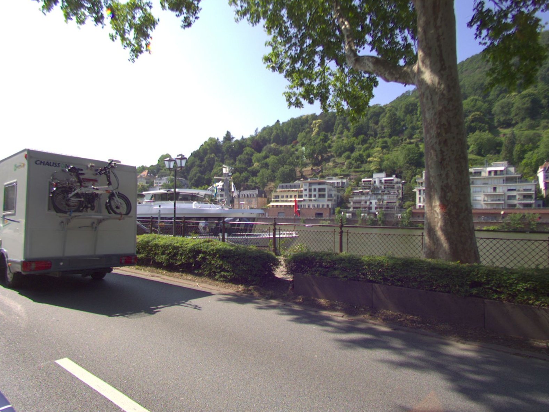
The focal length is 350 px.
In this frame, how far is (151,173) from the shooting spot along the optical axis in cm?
710

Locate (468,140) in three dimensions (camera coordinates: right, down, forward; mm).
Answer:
(3419, -1129, 6388)

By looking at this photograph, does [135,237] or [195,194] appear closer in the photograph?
[135,237]

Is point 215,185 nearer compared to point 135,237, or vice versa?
point 135,237

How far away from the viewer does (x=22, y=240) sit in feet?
18.9

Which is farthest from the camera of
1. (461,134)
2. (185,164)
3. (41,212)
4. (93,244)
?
(185,164)

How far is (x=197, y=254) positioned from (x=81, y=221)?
9.51 ft

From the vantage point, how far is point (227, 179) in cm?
3236

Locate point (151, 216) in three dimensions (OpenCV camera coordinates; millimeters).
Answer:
(-2265, 180, 6226)

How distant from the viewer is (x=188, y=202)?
1286 inches

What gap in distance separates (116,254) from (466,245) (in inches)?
251

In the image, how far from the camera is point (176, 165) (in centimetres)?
1445

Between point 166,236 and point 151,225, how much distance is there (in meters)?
2.74

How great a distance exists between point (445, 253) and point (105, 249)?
20.5 ft

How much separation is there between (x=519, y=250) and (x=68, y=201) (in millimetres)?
9034

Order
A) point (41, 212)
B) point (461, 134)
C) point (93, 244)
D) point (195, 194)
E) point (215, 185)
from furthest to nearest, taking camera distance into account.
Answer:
point (195, 194), point (215, 185), point (461, 134), point (93, 244), point (41, 212)

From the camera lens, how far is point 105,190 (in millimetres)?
5840

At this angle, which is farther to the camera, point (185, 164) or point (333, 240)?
point (185, 164)

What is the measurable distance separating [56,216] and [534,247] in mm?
9488

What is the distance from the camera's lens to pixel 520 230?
797cm

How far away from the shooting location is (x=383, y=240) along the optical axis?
961 centimetres

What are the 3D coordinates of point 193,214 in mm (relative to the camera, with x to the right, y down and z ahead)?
(-7017, 709, 29426)

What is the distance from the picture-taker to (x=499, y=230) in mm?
8196
